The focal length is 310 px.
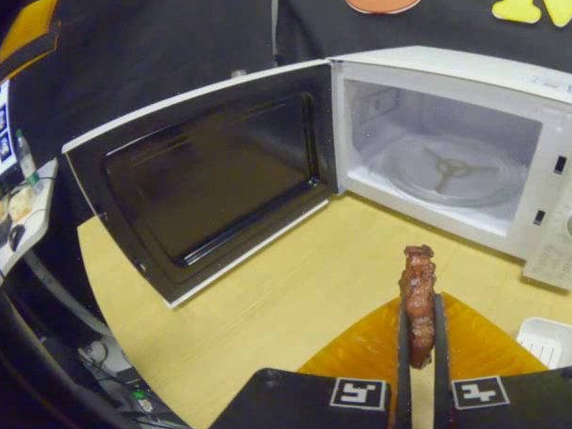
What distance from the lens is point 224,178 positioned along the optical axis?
36.5cm

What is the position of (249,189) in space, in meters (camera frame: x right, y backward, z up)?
(-0.050, -0.398, 0.035)

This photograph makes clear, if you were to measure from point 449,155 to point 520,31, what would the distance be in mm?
398

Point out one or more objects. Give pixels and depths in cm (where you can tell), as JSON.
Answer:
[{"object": "food", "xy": [419, 286], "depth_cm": 13.0}, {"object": "sticker", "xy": [570, 88]}, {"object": "microwave oven", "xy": [501, 155], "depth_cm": 41.9}]

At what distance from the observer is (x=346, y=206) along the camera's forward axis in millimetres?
480

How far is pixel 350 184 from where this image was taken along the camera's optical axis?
0.478 m

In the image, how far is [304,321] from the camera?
0.327 metres

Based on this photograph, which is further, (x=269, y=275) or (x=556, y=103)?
(x=269, y=275)

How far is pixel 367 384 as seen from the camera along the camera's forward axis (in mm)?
70

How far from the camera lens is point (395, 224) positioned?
1.383 feet

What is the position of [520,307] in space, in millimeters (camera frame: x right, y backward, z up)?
(253, -255, -137)

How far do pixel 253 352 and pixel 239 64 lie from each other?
1.068m

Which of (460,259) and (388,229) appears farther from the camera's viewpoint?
(388,229)

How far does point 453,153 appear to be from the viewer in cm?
46.2

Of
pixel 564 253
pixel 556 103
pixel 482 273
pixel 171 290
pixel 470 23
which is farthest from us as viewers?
pixel 470 23

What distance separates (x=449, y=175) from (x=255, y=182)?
29.7 cm

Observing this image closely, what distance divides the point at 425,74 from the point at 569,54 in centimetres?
46.7

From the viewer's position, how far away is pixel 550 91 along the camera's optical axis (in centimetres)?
18.2
